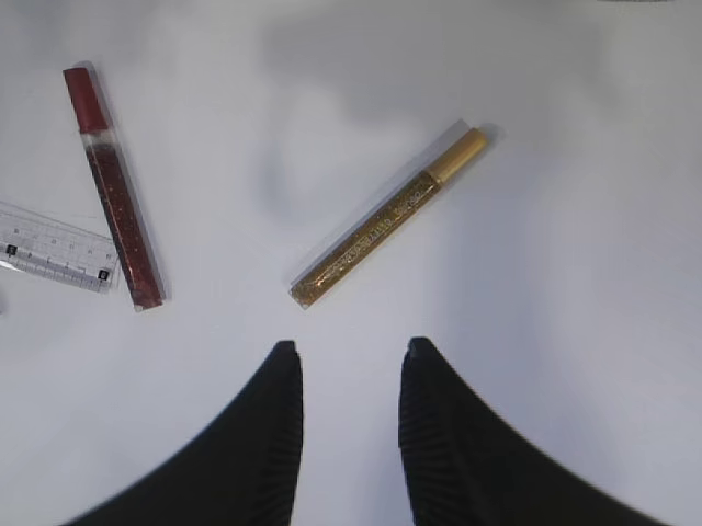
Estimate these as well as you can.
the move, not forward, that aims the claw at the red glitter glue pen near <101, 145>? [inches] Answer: Left by 5.0 inches and up by 0.1 inches.
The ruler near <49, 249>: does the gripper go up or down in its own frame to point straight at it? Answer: Down.
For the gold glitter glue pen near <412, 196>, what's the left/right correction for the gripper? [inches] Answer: Right by 1.4 inches.
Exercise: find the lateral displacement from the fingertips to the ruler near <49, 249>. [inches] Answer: Left by 6.4 inches.
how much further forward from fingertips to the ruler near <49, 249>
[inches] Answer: Around 7.0 inches.
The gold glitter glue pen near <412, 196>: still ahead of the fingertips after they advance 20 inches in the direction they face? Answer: No.
